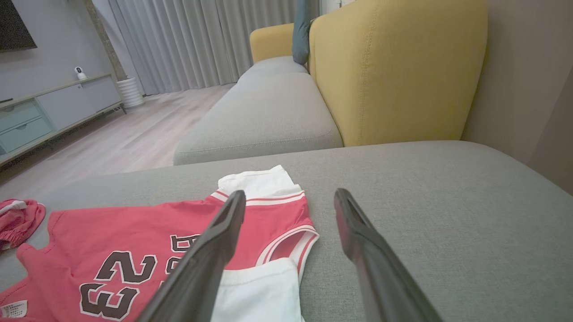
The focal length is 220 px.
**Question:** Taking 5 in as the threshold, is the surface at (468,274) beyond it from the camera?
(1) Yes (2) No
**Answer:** 1

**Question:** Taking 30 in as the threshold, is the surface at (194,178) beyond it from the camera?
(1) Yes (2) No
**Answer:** 2

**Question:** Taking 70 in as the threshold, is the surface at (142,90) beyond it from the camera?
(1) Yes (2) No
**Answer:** 1

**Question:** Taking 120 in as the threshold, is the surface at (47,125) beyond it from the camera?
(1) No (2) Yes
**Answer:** 1

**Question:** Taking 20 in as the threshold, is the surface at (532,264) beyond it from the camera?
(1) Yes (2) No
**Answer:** 2

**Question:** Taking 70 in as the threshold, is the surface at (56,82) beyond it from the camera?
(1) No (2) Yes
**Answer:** 2

